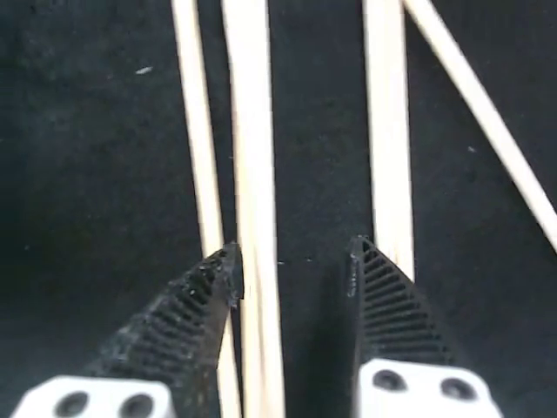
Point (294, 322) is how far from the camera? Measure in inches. 5.5
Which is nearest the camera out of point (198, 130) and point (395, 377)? point (395, 377)
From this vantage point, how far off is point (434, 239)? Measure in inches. 5.6
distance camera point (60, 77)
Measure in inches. 5.0
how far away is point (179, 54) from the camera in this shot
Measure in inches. 5.1
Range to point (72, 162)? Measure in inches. 5.1
